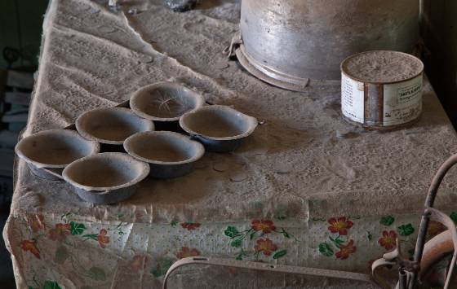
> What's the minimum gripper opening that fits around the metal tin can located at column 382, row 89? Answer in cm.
8.2 centimetres
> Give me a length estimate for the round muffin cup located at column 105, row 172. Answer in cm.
8.3 centimetres or so.
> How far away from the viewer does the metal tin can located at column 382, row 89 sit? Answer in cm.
116.8 centimetres from the camera.
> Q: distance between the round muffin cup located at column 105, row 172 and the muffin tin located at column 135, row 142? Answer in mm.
approx 45 millimetres
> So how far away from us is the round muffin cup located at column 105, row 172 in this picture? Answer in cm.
About 112.9 centimetres.
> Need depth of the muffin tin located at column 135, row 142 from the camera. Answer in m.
Looks like 1.151 metres.
